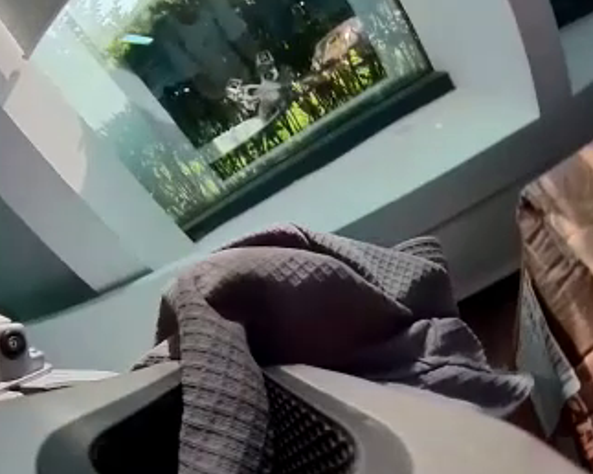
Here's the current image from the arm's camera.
Input: delta depth point <369, 39> vs point <22, 190> (centimetres)? Number only.
Output: 23.3
Input: Does point <441, 232> or point <223, 210> sit farther from the camera?
Output: point <223, 210>
Input: Please tell me the depth of point <355, 197> as seen from the camera. (in centimetres) Number only.
Output: 53.0
Input: Could you estimate how far point <131, 230> is from the camera (centimetres)? Number only.
Output: 53.9
Input: What's the z-distance of point <463, 70> from the camera (centimetres)? Number only.
Output: 53.2
Input: Judging from the image, how far is point <131, 230> from point <223, 210> (centimetres)? Number only.
Output: 28.9
Input: Distance, point <463, 70> to point <441, 232> (centimetres)? Number only.
Output: 36.9
